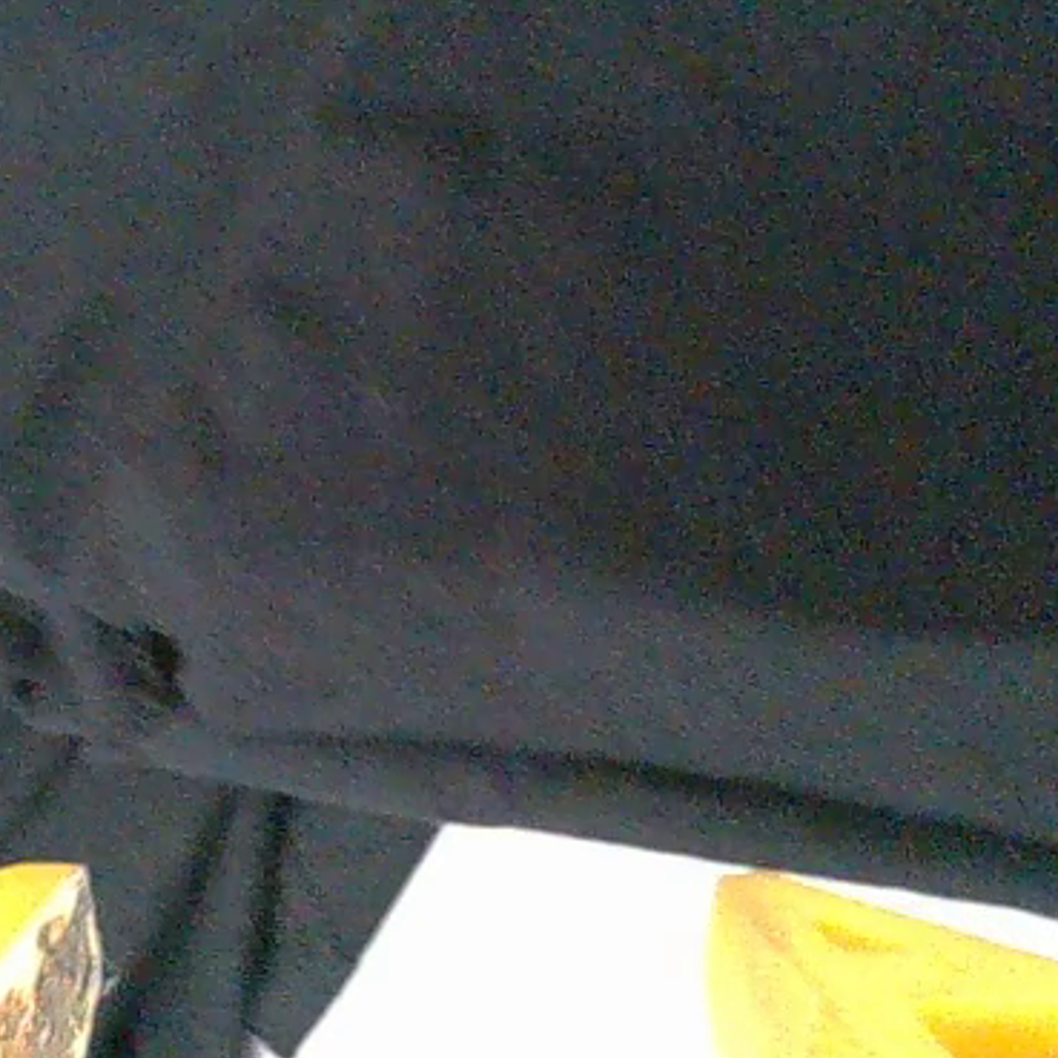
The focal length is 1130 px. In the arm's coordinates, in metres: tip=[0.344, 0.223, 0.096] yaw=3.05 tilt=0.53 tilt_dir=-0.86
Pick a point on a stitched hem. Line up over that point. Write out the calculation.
Stitched hem: pixel (764, 801)
Where the gripper would land: (568, 737)
Error right in the picture ~ 0.024 m
Error up in the picture ~ -0.008 m
Picture right, in the arm's axes = (cos(yaw), sin(yaw)) = (cos(3.05), sin(3.05)) = (-0.996, 0.091)
Picture up, in the arm's axes = (-sin(yaw), cos(yaw)) = (-0.091, -0.996)
Move = error right * picture right + error up * picture up = 0.024 * (-0.996, 0.091) + (-0.008) * (-0.091, -0.996) = (-0.023, 0.010) m
New position = tip + move = (0.344, 0.223) + (-0.023, 0.010) = (0.321, 0.233) m
Length of the move = sqrt((-0.023)**2 + 0.010**2) = 0.025 m
Already lined up (within 0.02 m)? 0.025 >= 0.02, so no
